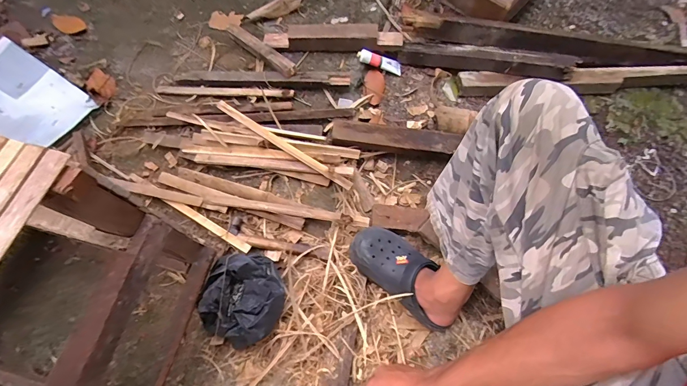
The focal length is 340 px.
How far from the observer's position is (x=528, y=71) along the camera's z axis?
94.7 cm

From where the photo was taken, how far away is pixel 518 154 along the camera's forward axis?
1.398ft

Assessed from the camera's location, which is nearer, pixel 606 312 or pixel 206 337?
pixel 606 312

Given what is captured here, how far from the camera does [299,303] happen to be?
717 millimetres

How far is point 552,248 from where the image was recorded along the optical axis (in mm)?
408

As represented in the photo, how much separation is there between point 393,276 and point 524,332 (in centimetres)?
33.1

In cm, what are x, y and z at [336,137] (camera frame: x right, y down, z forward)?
(-1.8, -13.8, 84.7)

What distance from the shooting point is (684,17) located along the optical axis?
1177 millimetres

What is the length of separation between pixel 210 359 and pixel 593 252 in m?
0.69

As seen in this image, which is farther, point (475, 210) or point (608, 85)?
point (608, 85)

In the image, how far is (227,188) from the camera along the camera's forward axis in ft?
2.70

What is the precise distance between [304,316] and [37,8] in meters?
1.25

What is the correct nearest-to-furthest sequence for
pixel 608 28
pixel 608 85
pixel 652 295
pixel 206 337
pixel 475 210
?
pixel 652 295, pixel 475 210, pixel 206 337, pixel 608 85, pixel 608 28

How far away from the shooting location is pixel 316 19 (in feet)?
3.43

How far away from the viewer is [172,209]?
809 millimetres

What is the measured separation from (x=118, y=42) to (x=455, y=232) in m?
1.09

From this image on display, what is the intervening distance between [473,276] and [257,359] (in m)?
0.46

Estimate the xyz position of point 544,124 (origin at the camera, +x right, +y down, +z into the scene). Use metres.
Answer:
(0.240, -0.082, 0.403)

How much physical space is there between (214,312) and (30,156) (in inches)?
16.95

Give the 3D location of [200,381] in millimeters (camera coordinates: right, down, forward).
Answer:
(-288, 380, 680)

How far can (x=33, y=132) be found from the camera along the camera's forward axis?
893mm

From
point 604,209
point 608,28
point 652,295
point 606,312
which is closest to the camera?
point 652,295

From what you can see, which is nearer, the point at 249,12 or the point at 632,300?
the point at 632,300
